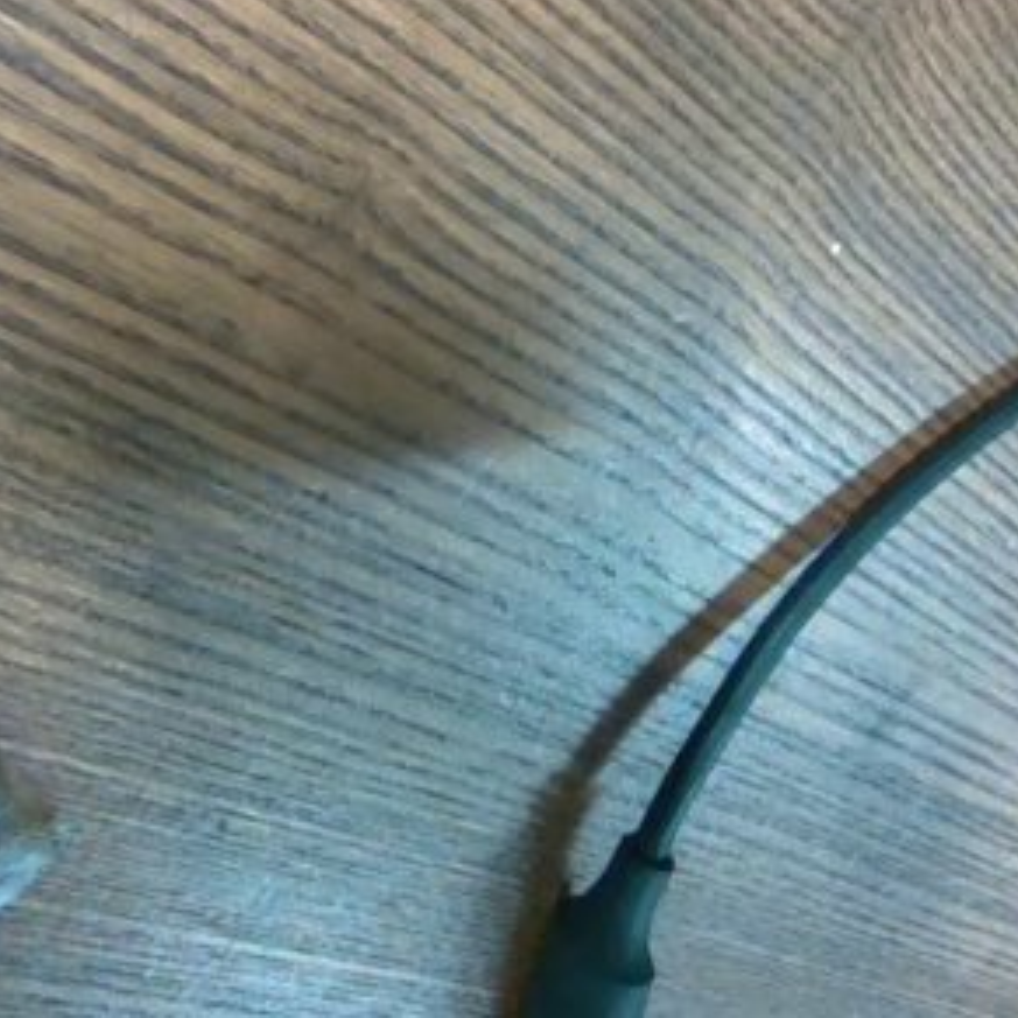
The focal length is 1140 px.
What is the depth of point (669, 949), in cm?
15.0
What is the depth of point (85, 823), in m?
0.106
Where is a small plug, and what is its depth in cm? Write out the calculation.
Pixel: (596, 963)
Opposite edges: (555, 921), (643, 943)
Apparent size = sqrt((643 - 555)**2 + (943 - 921)**2) = 91 px
Real size ~ 1.1 cm
Distance = focal length * real size / apparent size = 1140 * 1.1 / 91 = 13.8 cm
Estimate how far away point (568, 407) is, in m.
0.116
